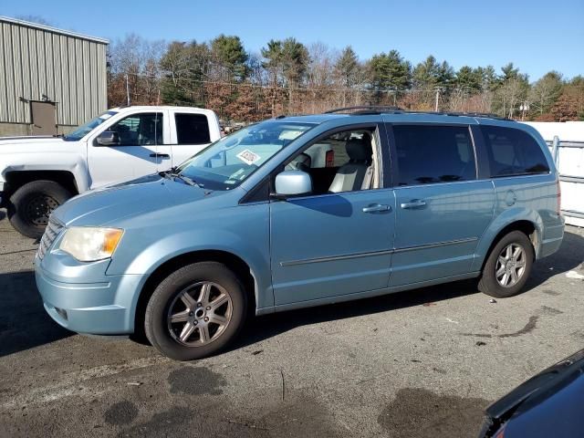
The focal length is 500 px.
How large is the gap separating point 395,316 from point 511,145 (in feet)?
7.26

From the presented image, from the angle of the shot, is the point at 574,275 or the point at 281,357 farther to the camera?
the point at 574,275

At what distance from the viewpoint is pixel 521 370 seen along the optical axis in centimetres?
375

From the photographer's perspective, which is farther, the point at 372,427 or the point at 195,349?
the point at 195,349

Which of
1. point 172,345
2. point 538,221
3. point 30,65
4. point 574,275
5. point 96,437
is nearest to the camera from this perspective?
point 96,437

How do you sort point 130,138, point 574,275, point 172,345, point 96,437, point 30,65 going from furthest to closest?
1. point 30,65
2. point 130,138
3. point 574,275
4. point 172,345
5. point 96,437

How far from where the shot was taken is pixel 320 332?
4.27 metres

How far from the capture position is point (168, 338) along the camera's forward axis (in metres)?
3.58

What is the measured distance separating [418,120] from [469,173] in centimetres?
74

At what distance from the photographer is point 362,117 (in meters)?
4.45

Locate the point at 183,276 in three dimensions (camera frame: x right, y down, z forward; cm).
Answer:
(-76, 41, 353)

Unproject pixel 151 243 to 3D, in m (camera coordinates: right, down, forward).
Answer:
(-0.96, 0.16, 3.42)

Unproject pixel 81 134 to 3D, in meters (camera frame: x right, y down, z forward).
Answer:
(-3.20, -1.28, 7.66)

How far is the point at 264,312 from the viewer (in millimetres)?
3912

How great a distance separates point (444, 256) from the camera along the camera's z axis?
4695mm

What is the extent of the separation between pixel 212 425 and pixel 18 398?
127 cm

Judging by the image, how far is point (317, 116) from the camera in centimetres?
461

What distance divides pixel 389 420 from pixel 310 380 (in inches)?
25.1

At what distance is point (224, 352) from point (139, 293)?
0.84 m

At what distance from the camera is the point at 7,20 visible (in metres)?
18.2

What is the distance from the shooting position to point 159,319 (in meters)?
3.51

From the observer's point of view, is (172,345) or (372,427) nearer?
(372,427)

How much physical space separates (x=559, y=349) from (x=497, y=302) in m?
1.10
